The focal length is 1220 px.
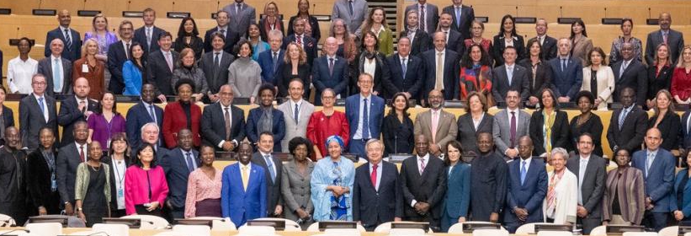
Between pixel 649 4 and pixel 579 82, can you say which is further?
pixel 649 4

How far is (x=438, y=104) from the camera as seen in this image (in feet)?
34.3

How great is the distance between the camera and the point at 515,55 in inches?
445

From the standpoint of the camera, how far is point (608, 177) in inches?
389

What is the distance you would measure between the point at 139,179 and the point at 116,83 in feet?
8.54

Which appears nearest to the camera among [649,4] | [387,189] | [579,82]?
[387,189]

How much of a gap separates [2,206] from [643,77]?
230 inches

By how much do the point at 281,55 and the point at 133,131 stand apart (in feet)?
6.37

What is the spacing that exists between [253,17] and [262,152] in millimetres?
3479

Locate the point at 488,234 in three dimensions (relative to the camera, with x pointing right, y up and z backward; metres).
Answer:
(0.91, -0.74, -7.78)

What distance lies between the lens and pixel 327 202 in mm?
9688

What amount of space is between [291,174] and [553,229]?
2.28 metres

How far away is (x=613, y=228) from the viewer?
8361mm

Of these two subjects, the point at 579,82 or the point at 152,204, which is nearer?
the point at 152,204

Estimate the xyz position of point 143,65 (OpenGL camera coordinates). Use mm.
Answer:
(-1950, 510, -11880)

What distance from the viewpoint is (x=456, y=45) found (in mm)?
12188

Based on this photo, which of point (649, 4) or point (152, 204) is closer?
point (152, 204)

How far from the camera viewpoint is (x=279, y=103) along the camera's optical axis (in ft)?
37.3

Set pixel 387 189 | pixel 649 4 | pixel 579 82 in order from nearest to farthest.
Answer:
pixel 387 189 → pixel 579 82 → pixel 649 4

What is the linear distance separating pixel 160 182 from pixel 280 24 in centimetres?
332

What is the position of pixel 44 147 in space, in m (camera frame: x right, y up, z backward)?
(-2.43, -0.24, -9.96)

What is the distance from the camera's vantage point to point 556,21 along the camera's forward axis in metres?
16.6

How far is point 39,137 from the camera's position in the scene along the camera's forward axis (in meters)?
10.1
